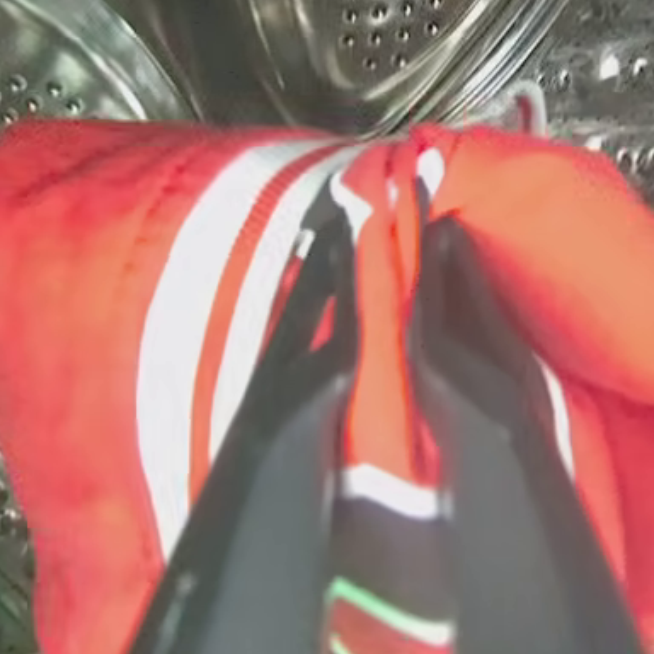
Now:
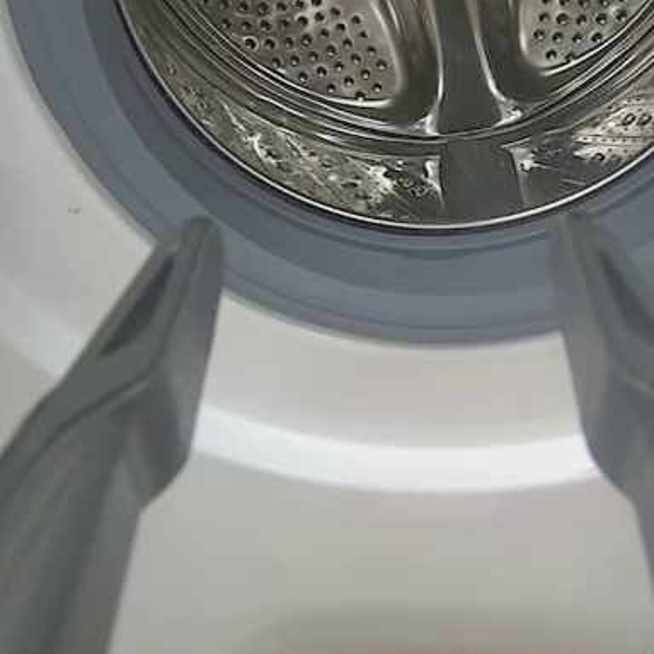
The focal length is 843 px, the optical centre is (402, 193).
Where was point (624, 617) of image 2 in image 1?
out of view
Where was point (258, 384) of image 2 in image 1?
out of view
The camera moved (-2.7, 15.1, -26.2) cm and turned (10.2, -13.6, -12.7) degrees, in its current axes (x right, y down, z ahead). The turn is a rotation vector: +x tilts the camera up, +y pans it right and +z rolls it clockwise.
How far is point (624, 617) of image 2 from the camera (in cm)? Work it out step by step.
Same point in image 1: out of view, so can't triangulate
Depth ≈ 49.6 cm
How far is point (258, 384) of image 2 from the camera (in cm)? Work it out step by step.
Same point in image 1: out of view, so can't triangulate
Depth ≈ 42.5 cm
